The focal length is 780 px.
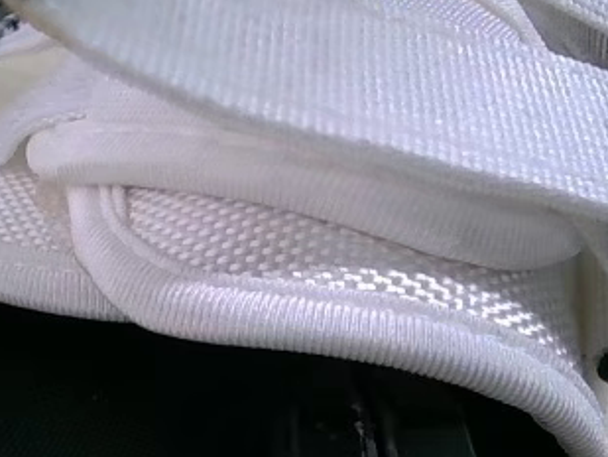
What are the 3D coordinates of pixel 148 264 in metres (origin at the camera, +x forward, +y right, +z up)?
(0.079, -0.016, -0.004)

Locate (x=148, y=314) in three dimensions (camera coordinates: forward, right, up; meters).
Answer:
(0.076, -0.015, -0.008)

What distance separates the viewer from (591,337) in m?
0.09

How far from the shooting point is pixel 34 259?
3.58 inches

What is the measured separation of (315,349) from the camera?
0.231 feet

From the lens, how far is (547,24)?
0.11 meters

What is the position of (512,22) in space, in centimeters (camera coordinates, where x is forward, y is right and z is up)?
(10.4, 2.6, 2.6)

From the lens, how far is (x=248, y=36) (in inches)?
2.95

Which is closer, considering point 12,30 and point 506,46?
point 506,46

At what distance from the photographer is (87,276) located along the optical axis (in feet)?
0.28

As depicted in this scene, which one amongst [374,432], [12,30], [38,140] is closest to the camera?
[374,432]

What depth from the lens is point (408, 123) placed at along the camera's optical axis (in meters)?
0.08

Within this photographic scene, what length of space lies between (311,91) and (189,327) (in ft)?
0.08

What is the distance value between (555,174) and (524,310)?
0.01 m

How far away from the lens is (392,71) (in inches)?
3.12

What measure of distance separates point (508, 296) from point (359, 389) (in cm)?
1.8

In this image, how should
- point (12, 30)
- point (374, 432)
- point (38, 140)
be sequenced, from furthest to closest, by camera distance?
point (12, 30) > point (38, 140) > point (374, 432)

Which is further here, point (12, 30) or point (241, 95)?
point (12, 30)

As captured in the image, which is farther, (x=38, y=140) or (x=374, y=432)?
(x=38, y=140)

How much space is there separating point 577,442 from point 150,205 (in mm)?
51

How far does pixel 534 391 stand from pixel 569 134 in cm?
2.6

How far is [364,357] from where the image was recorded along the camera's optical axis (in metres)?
0.07

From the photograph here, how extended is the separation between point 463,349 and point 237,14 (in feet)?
0.12
